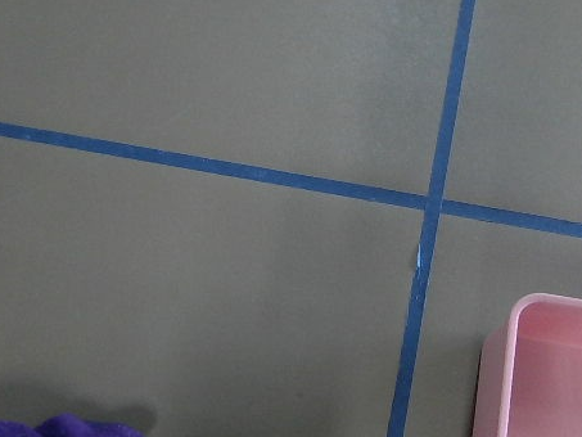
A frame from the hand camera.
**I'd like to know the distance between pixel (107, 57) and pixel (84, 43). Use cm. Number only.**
2.2

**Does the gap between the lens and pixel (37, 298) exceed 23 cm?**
yes

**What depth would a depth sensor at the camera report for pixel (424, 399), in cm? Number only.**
36.0

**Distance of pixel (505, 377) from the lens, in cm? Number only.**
27.0

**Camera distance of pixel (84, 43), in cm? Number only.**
45.1

